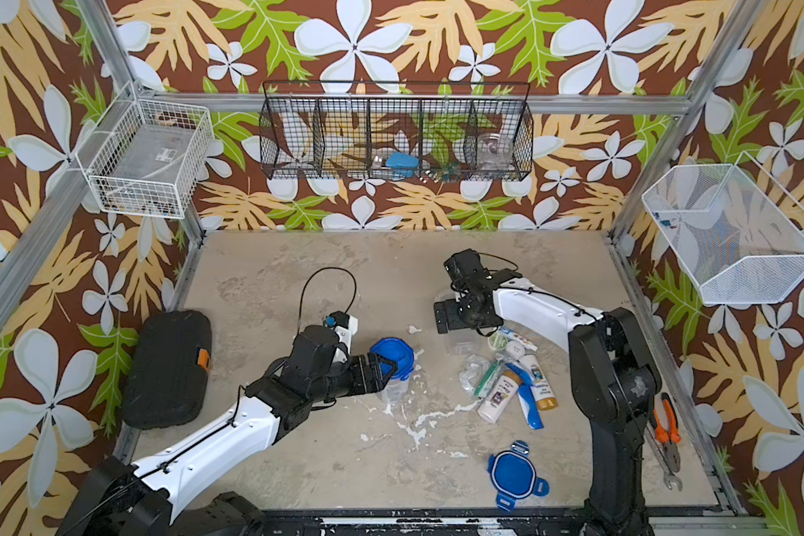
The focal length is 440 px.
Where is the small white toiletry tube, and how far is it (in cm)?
(498, 398), 90.5 cm
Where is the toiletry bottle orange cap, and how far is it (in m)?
(529, 365), 0.952 m
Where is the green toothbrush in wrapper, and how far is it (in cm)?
(493, 366), 94.6 cm
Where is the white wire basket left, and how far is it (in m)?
(148, 158), 0.869 m
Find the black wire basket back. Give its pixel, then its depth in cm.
(370, 131), 98.8 cm
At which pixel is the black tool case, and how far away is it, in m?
(170, 366), 0.901 m
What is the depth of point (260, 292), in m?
1.107
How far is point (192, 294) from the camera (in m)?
1.110
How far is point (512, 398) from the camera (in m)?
0.920
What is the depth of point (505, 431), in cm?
88.9
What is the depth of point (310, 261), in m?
1.176
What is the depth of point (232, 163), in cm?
109.4
